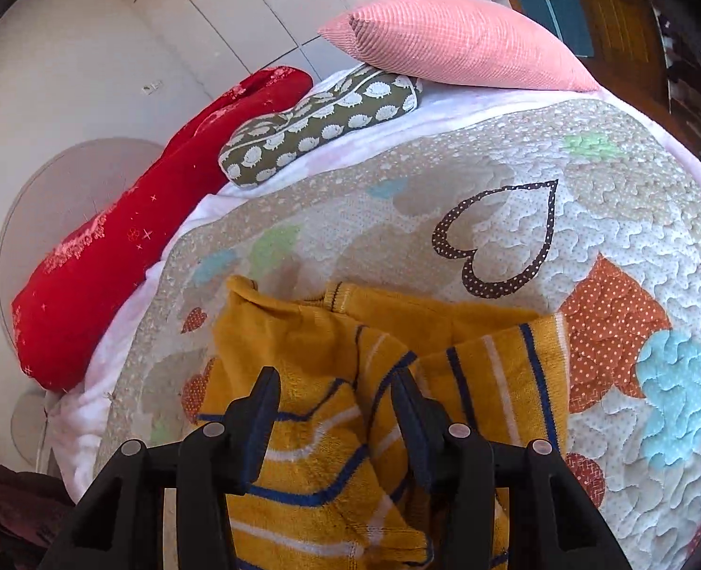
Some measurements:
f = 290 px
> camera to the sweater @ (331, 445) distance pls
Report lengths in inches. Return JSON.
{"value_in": 4.1}
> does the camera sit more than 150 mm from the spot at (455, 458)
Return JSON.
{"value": false}
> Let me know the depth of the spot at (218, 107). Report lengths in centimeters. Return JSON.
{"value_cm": 94.4}
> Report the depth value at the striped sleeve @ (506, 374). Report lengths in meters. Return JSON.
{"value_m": 0.131}
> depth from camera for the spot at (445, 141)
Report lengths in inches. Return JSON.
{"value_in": 13.0}
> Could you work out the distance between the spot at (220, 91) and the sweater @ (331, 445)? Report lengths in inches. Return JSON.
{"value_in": 97.7}
